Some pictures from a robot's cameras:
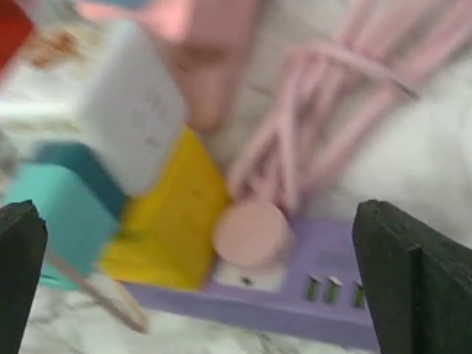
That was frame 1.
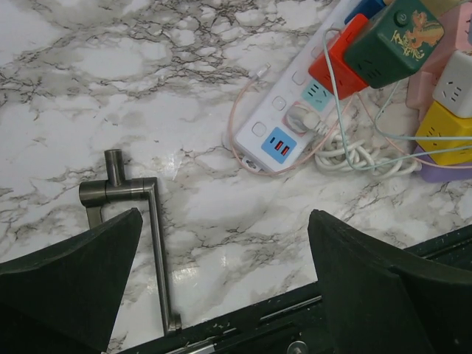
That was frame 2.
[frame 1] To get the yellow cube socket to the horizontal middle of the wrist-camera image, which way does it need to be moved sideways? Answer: right
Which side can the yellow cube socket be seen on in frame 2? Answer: right
